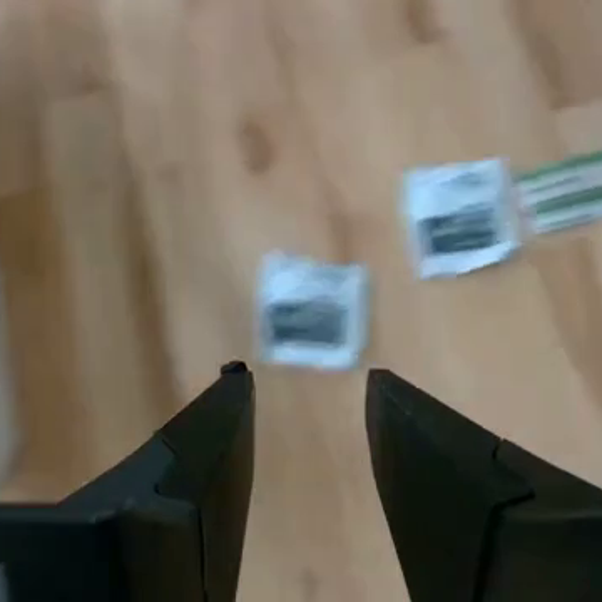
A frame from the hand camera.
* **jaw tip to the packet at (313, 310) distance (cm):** 15
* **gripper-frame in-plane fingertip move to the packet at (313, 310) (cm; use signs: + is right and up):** [1, -4]
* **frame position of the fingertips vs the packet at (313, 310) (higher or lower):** lower
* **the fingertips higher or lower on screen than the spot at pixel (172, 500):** higher
